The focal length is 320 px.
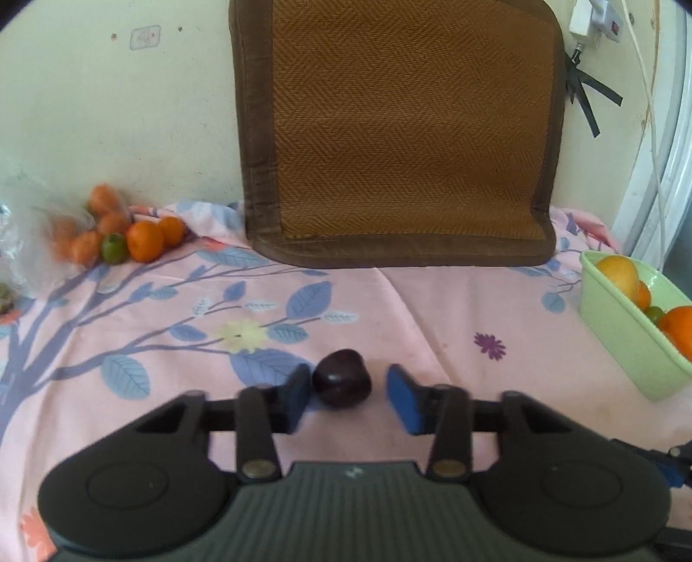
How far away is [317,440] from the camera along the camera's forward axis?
5.53 inches

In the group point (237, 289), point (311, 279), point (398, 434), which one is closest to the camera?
point (398, 434)

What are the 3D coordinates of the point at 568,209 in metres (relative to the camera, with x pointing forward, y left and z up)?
(0.407, -0.333, 0.138)

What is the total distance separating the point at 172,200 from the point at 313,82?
195 millimetres

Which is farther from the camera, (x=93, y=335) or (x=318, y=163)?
(x=318, y=163)

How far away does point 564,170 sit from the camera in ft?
1.24

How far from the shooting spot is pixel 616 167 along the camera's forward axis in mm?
392

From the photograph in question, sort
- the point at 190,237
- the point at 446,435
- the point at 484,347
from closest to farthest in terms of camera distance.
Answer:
the point at 446,435 → the point at 484,347 → the point at 190,237

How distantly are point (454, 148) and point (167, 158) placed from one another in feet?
1.01

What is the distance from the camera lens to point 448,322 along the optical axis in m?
0.22

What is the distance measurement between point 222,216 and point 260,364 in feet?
0.60

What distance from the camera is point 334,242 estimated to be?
0.30 meters

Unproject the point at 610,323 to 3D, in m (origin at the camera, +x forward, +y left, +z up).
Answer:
(0.211, -0.219, -0.021)

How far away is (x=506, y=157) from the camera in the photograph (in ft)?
1.08

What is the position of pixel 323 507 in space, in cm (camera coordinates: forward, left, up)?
(4.9, 0.6, -3.8)

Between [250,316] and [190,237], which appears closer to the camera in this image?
[250,316]

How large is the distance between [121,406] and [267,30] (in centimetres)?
31.6

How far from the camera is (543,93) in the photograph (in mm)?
281

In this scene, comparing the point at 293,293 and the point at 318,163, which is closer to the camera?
the point at 293,293

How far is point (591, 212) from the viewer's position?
439 millimetres

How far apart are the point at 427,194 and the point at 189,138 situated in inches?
10.39

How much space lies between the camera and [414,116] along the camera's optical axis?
0.29m

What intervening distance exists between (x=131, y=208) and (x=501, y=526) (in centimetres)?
39.0
